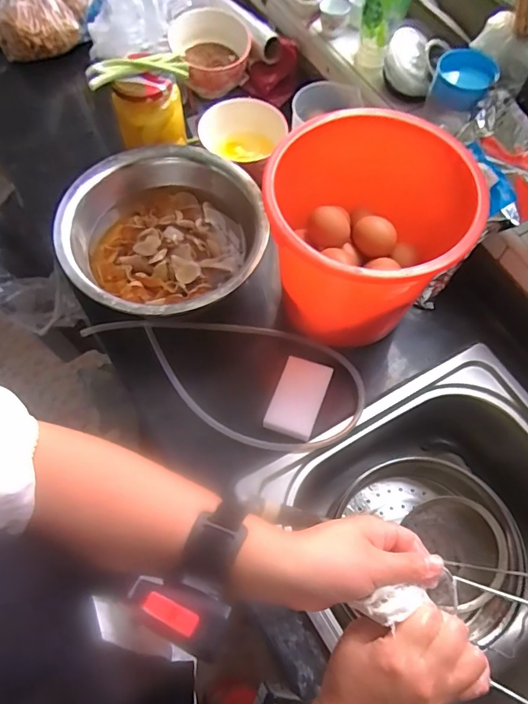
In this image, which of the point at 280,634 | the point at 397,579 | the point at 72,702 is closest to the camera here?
the point at 72,702

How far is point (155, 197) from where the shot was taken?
0.710m

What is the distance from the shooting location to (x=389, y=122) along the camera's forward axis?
54.7 centimetres

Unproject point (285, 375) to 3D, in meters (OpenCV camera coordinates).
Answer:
(0.026, 0.042, 0.581)

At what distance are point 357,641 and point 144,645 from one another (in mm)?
168

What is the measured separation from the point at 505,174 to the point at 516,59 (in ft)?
0.537

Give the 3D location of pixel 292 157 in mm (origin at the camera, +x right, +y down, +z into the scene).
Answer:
(31, -207, 566)

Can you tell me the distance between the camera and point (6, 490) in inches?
9.73

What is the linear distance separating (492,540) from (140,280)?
24.15 inches

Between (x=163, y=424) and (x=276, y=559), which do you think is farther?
(x=163, y=424)

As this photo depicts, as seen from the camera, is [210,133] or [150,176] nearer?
[150,176]

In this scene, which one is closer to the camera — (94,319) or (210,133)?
(94,319)

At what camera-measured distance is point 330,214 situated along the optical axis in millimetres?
588

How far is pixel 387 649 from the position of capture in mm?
264

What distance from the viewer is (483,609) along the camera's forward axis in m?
0.560

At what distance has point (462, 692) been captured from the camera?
0.843 feet

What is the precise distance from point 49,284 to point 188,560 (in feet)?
2.239

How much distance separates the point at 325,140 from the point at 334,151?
0.016 meters

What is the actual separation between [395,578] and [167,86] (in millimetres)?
679

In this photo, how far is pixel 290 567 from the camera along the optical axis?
272 mm

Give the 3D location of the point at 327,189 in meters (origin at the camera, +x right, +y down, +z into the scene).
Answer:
(0.076, -0.183, 0.597)

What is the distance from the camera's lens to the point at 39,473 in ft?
0.959

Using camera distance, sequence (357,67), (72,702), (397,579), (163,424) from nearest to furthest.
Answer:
(72,702)
(397,579)
(163,424)
(357,67)
